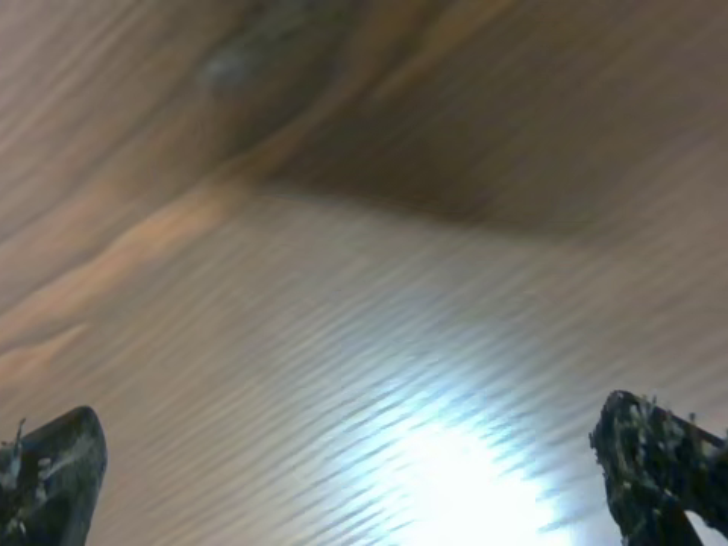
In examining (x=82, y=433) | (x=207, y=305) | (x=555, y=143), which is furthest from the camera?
(x=207, y=305)

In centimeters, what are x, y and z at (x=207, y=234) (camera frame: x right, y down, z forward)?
(-5.9, -1.5, 18.3)

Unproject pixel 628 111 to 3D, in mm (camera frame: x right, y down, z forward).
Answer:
(85, -52, 162)

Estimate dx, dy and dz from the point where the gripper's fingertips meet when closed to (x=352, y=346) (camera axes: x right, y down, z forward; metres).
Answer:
(0.001, -0.007, 0.087)

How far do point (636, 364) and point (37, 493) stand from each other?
17.3cm

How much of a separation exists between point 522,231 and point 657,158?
0.047m

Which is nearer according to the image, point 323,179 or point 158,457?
point 323,179

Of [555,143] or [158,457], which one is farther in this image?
[158,457]

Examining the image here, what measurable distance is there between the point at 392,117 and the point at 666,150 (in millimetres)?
89

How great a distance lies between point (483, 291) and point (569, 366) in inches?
1.53

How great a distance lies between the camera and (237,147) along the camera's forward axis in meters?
0.178

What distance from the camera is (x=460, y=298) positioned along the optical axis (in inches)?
6.89

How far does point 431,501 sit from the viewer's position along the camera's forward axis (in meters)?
0.185

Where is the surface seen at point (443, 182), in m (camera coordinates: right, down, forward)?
(0.027, -0.031, 0.171)

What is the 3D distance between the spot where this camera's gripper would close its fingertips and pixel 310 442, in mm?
99

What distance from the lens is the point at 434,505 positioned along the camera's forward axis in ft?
0.606

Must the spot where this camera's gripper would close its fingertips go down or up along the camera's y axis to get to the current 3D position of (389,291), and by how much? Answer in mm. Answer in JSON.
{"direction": "up", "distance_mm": 28}

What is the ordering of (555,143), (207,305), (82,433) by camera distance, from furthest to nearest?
(207,305) > (555,143) > (82,433)

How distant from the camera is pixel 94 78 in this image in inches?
7.14

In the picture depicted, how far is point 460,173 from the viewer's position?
170 millimetres

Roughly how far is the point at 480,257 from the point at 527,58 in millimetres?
67

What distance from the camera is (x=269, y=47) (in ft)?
0.567

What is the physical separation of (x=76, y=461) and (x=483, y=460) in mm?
138

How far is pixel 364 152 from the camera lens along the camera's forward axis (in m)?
0.173

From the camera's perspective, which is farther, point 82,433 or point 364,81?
point 364,81

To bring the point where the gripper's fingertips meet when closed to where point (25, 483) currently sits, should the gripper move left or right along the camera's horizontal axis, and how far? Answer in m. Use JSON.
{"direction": "left", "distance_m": 0.047}

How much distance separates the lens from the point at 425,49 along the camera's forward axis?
0.167m
